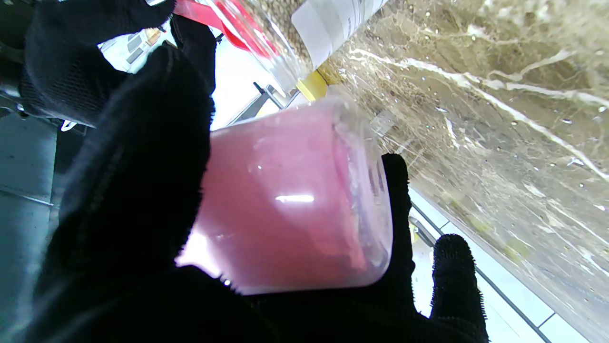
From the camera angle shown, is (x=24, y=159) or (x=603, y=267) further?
(x=24, y=159)

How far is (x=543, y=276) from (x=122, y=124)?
426mm

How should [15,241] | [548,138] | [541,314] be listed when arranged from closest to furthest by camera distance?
[548,138] < [541,314] < [15,241]

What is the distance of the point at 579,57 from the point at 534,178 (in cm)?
10.7

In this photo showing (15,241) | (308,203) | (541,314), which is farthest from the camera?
(15,241)

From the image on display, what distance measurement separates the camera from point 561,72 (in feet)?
0.356

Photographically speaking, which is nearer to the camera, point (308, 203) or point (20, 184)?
point (308, 203)

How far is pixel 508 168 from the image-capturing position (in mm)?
195

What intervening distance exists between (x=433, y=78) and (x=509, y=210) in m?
0.157

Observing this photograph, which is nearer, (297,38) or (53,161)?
(297,38)

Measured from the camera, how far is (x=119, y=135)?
0.057 meters

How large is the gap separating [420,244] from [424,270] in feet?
0.195

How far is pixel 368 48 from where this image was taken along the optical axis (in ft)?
0.757

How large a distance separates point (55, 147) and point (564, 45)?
3812 millimetres

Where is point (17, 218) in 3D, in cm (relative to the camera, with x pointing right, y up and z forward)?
(-268.8, -39.5, 235.0)

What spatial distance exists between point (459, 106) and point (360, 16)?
0.103m

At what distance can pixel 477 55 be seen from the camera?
0.455 feet

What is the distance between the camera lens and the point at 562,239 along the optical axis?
0.208 m

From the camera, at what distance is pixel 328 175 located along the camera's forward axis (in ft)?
0.245

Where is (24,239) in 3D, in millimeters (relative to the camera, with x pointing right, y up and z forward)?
(-2609, -589, 2336)

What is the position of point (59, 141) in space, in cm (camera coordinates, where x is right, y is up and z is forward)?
(-267.4, 36.3, 275.6)

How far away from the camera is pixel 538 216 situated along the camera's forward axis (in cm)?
21.2

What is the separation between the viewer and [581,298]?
0.859ft
